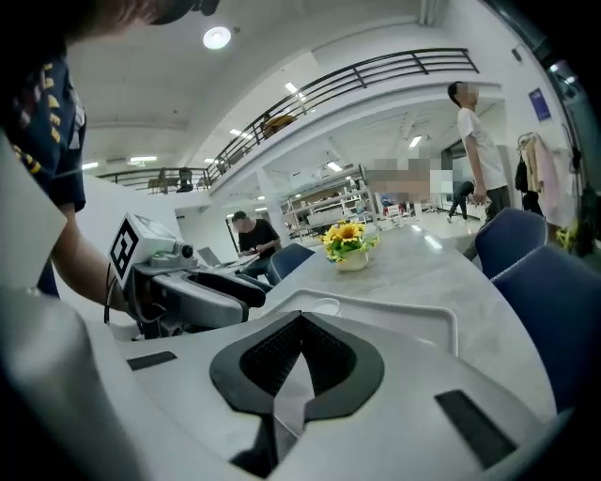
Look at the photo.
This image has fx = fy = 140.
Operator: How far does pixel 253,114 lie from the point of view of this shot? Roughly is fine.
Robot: About 14 feet from the camera.
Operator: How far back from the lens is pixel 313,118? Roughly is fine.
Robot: Approximately 7 feet.
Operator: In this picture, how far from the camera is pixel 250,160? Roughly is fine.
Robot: I'd say 9 feet.
